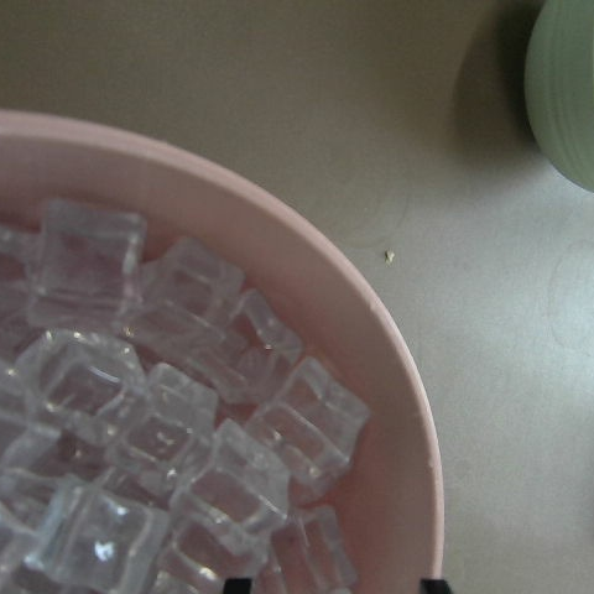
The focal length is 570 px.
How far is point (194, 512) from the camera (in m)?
0.152
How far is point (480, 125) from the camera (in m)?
0.292
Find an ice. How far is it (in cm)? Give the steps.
Pixel: (86, 275)
Edge pixels: (33, 262), (138, 269)
Apparent size = sqrt((138 - 33)**2 + (269 - 262)**2) = 105 px
Real size ~ 2.3 cm
Distance from the camera = focal length * real size / apparent size = 570 * 2.3 / 105 = 12.5 cm
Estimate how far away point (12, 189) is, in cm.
11.5
